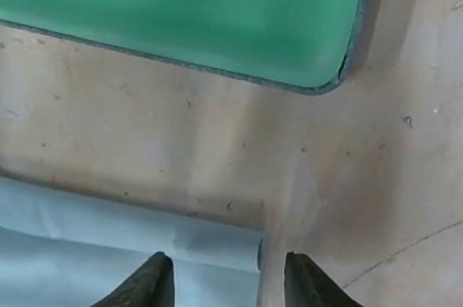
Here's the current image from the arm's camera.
The gap from the gripper tips to the light blue wiping cloth near <0, 256> is around 86 millimeters.
